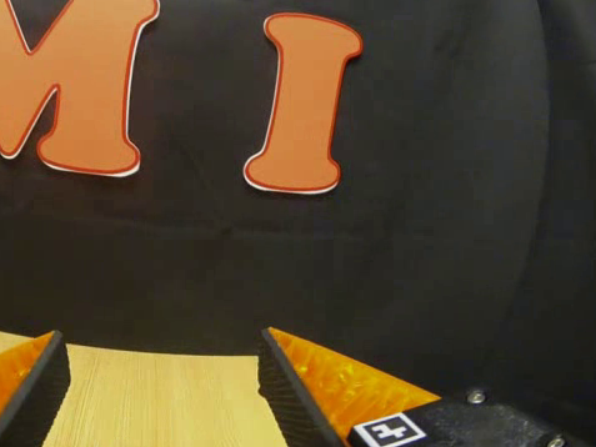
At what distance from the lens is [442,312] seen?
80.5 cm

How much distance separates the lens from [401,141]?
25.65 inches

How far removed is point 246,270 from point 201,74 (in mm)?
341

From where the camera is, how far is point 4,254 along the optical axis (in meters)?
0.485

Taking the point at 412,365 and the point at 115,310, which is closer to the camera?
the point at 115,310

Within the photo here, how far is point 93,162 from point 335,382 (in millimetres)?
484

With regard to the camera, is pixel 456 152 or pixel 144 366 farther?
pixel 456 152

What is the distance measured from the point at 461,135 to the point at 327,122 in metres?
0.289

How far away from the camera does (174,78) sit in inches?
19.20

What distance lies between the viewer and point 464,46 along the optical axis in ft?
2.167

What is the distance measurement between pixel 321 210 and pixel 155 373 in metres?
0.400

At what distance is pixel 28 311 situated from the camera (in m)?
0.541

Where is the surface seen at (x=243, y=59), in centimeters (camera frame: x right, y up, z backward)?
(-6.7, 25.9, -51.7)

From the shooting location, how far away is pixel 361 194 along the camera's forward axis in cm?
65.0

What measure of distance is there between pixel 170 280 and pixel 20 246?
0.239 meters

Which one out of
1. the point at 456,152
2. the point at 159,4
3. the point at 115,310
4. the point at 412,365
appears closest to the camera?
the point at 159,4

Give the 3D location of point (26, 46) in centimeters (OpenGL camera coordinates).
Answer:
(-35.0, 26.8, -39.4)

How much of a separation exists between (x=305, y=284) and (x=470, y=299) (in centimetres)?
41.7

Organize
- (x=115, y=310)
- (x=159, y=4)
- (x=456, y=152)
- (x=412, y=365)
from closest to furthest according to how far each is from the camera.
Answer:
(x=159, y=4), (x=115, y=310), (x=456, y=152), (x=412, y=365)

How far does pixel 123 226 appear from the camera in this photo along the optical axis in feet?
1.741

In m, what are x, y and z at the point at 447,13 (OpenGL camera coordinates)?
(0.327, 0.416, -0.634)

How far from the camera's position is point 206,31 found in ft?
1.596

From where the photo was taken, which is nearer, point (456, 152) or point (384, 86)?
point (384, 86)
